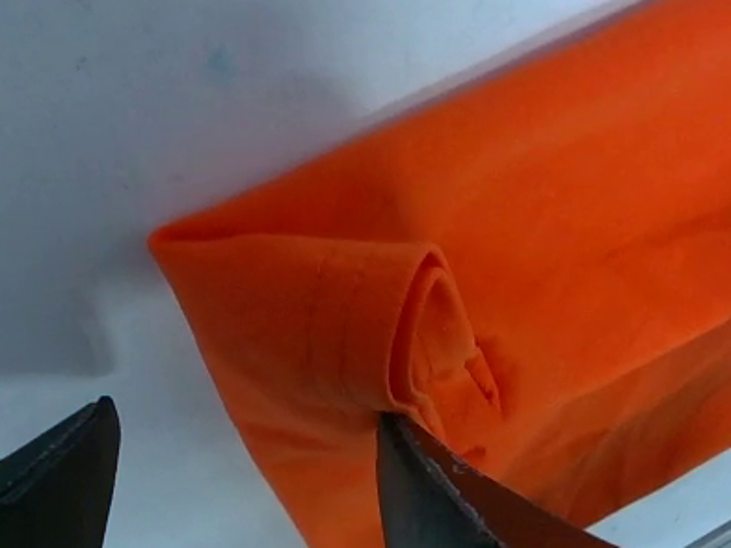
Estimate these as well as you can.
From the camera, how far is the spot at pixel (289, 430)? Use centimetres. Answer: approx. 15.8 centimetres
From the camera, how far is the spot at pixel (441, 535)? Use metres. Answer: approx. 0.093 metres
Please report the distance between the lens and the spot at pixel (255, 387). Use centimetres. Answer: approx. 14.5 centimetres
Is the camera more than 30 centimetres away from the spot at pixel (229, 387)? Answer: no
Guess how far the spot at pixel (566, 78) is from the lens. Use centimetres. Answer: approx. 16.9 centimetres
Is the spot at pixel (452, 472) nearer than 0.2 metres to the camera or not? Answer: yes
